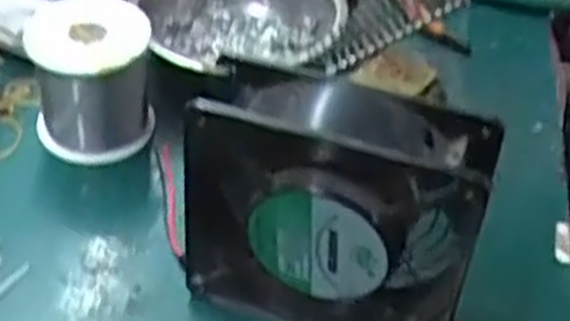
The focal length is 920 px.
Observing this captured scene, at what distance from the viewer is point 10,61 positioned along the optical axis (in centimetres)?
54.7

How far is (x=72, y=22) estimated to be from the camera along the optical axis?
0.48 m

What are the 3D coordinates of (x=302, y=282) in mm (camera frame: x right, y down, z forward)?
(7, 53, 401)

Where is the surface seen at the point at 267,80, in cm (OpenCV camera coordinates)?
(-0.7, -3.3, 37.9)

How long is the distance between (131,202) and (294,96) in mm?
154

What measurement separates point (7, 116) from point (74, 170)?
62mm

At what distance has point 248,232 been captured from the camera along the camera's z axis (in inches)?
15.59

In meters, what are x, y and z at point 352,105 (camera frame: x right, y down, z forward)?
(0.026, -0.021, 0.358)

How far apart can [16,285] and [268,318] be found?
0.12 metres

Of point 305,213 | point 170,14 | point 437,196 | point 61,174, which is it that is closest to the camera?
point 437,196

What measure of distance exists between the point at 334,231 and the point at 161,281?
0.370 ft

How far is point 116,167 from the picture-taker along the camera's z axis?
0.49 m

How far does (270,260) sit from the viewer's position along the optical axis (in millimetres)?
399

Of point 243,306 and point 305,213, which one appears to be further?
point 243,306

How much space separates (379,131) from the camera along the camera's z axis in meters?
0.36

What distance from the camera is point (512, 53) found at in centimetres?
59.5

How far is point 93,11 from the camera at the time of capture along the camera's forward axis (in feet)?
1.62

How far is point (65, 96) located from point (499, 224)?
235mm

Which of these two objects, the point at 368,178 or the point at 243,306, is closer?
the point at 368,178

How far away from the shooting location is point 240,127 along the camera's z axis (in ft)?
1.16

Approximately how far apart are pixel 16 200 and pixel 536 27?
36.3 centimetres

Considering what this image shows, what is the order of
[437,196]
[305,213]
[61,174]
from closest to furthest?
[437,196], [305,213], [61,174]
